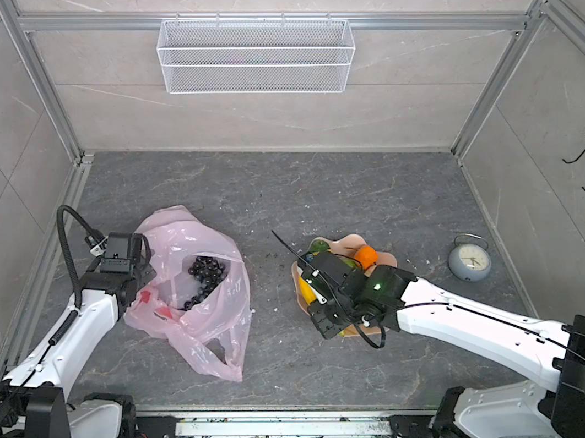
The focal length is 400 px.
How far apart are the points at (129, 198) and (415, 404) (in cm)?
84.1
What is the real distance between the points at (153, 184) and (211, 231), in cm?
34.2
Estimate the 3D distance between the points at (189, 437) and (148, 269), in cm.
32.5
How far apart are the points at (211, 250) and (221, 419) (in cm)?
32.8
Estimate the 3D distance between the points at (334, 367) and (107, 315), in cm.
50.2
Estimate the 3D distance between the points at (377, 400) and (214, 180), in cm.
67.3
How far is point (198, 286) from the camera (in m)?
0.932
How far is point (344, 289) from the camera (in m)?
0.609
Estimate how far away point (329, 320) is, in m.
0.715
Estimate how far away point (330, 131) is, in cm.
121.7
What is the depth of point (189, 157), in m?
1.223
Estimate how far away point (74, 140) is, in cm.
121.2
